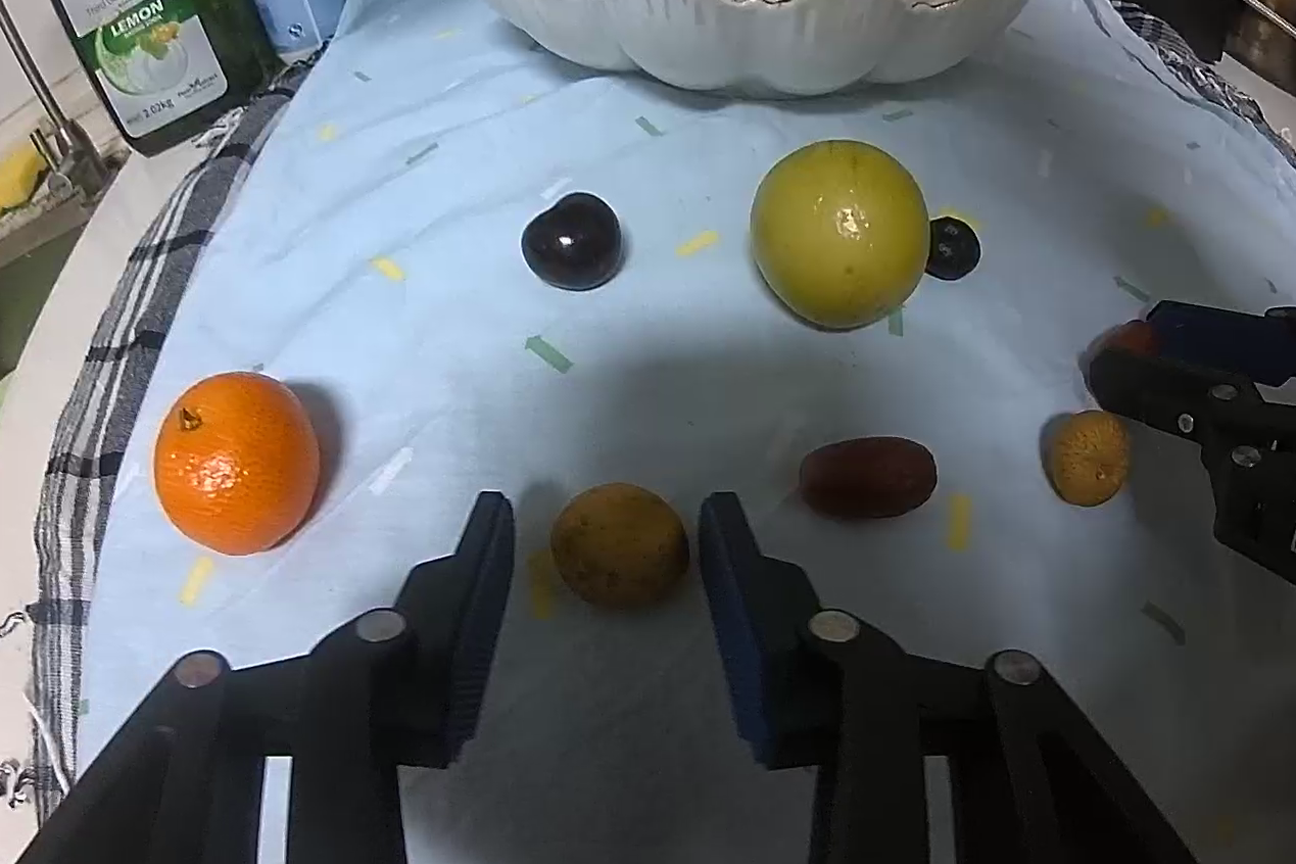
(1) Which side of the small yellow fruit located at [1092, 445] do I nudge, left or right, so it ends up farther from the middle of the image?
Solution: Left.
(2) Suppose the image is mirrored top-to-bottom; is the large yellow-green fruit located at [836, 219] then positioned higher in it than the small yellow fruit located at [1092, 445]?
Solution: No.
(3) If the round brownish-yellow fruit located at [615, 541] were pulled directly toward the large yellow-green fruit located at [836, 219], would it move to the right or left in the image?
Solution: Right.
(4) A point further along the ray from the large yellow-green fruit located at [836, 219] past the small yellow fruit located at [1092, 445] lies on which side of the small yellow fruit located at [1092, 445], right or left?
Solution: Right.
